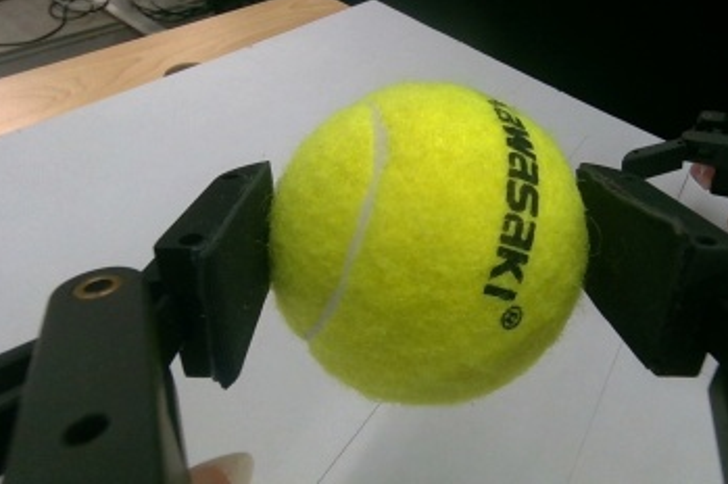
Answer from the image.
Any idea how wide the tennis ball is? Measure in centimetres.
~5.6cm
